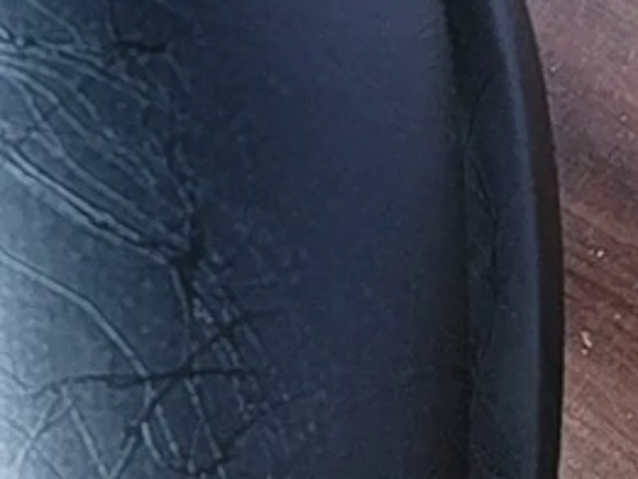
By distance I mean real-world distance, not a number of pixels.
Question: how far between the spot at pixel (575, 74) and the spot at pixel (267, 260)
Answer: Around 0.251 m.

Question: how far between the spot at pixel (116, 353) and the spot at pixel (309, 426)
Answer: Around 0.020 m.

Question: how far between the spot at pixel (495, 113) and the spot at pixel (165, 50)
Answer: Around 0.042 m.

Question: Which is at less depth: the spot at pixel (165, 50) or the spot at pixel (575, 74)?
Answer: The spot at pixel (165, 50).

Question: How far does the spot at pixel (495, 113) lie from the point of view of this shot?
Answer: Around 0.100 m.

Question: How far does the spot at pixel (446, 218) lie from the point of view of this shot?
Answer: Around 0.089 m.

